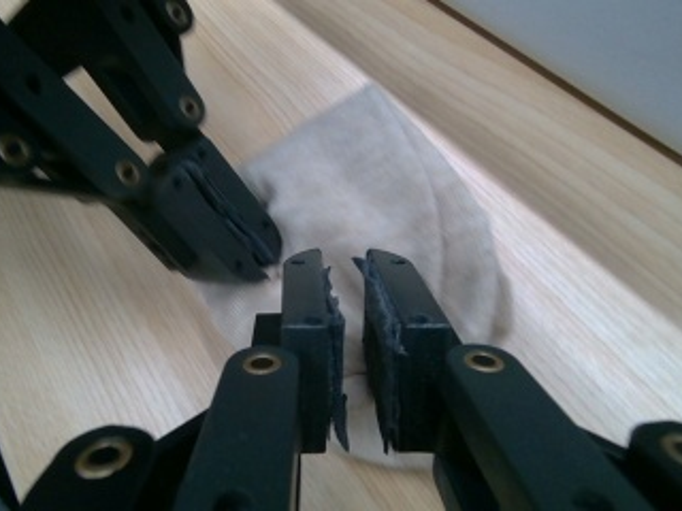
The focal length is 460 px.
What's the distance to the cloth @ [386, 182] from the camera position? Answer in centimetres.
10.5 cm.
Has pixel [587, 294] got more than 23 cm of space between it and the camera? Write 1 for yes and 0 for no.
0
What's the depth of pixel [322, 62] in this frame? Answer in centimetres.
18.7 cm.
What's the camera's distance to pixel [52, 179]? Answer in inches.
3.6 in.
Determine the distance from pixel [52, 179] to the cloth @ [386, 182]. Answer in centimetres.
7.1 cm.
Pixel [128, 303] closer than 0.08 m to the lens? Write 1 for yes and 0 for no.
0
